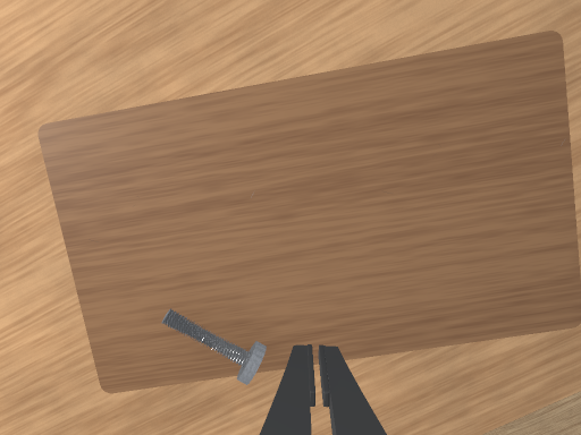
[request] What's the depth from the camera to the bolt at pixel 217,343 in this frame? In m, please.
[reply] 0.254 m
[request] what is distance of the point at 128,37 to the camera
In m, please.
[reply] 0.248 m
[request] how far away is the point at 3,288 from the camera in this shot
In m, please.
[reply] 0.274 m
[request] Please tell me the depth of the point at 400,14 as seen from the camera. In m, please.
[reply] 0.241 m
